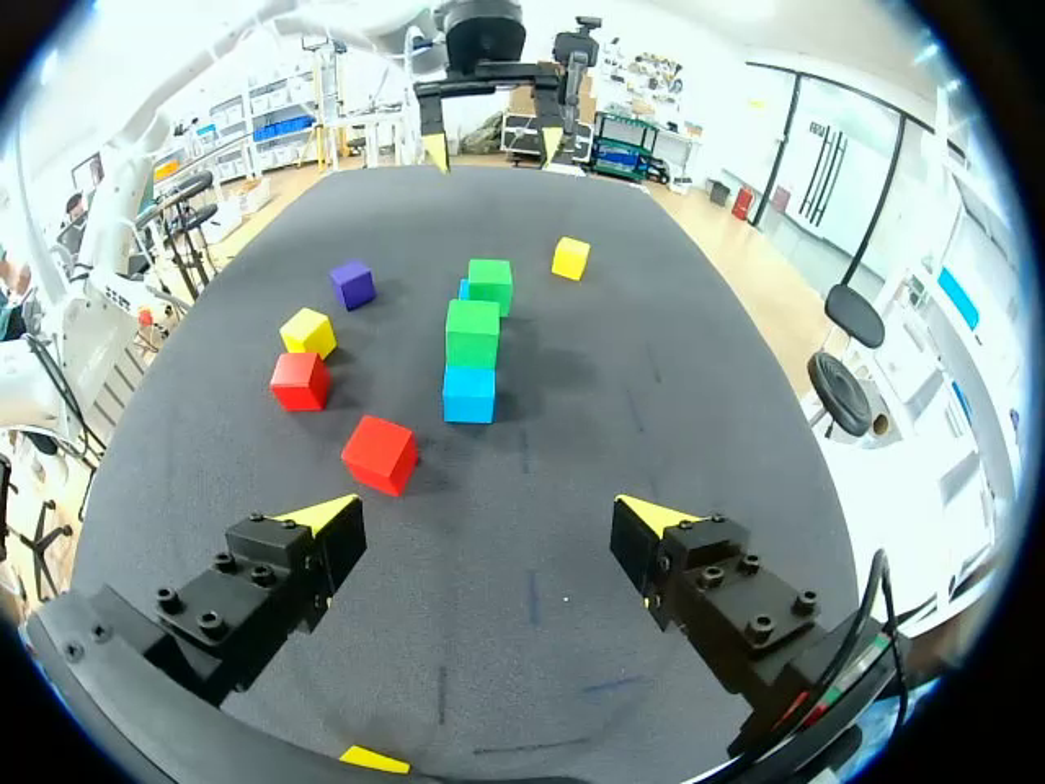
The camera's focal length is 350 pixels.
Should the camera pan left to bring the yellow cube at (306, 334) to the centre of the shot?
yes
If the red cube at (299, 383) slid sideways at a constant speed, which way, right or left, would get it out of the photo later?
right
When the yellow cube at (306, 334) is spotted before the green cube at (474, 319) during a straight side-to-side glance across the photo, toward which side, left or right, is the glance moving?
right
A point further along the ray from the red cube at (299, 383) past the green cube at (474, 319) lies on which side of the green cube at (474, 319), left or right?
right
